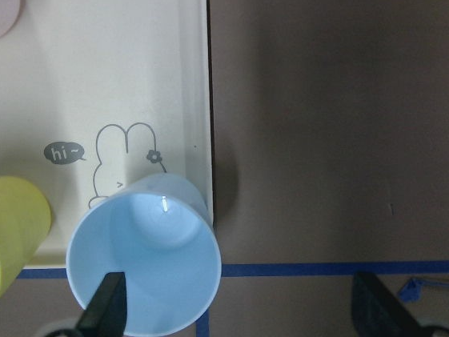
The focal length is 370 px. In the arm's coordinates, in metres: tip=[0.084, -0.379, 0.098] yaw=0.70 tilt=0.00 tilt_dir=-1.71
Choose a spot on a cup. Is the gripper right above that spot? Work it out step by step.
Cup: at (150, 232)
Spot straight below the gripper: (233, 208)
Offset right in the picture ≈ -0.060 m
Offset up in the picture ≈ -0.015 m
Picture right, in the arm's axes = (cos(yaw), sin(yaw)) = (cos(0.70), sin(0.70)) = (0.765, 0.644)
Picture up, in the arm's axes = (-sin(yaw), cos(yaw)) = (-0.644, 0.765)
Move = offset right × picture right + offset up × picture up = -0.060 × (0.765, 0.644) + (-0.015) × (-0.644, 0.765) = (-0.036, -0.050) m
New position = tip + move = (0.084, -0.379) + (-0.036, -0.050) = (0.048, -0.429) m
Distance to move = √((-0.036)² + (-0.050)²) = 0.062 m
Lined up (within 0.02 m)? 0.062 ≥ 0.02, so no
